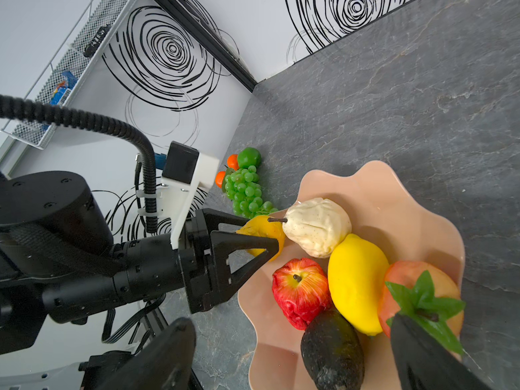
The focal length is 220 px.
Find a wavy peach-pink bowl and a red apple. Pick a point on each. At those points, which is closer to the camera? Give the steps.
Wavy peach-pink bowl: at (413, 234), depth ~ 21.3 cm
Red apple: at (300, 281), depth ~ 24.2 cm
Compare the depths: 21.3 < 24.2
Answer: wavy peach-pink bowl
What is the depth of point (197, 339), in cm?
43.4
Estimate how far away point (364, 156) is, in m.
0.337
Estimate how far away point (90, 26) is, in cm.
48.9
